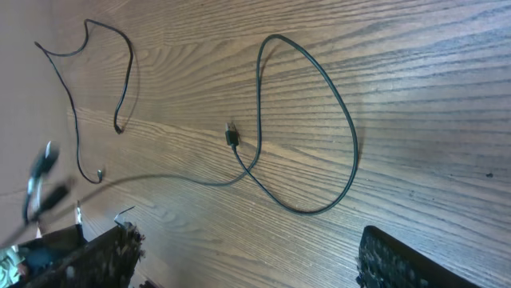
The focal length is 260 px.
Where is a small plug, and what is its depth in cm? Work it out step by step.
Pixel: (231, 134)
Edge pixels: (230, 124), (233, 145)
Apparent span = √((233 - 230)² + (145 - 124)²) = 21 px
Physical span ≈ 2.8 cm
Distance from the camera = focal length · physical span / apparent span = 260 · 2.8 / 21 = 34.7 cm
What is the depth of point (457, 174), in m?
0.197
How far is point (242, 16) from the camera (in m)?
0.303
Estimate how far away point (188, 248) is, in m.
0.452
